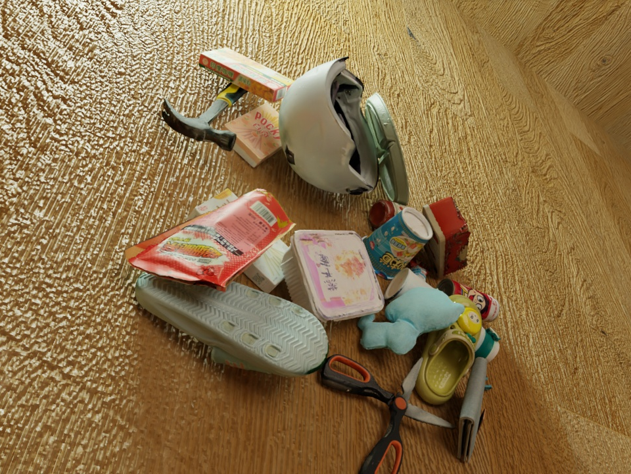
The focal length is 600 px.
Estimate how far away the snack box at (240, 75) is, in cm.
108.1
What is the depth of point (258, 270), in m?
0.87
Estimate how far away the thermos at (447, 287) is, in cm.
105.9
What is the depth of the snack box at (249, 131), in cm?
107.2
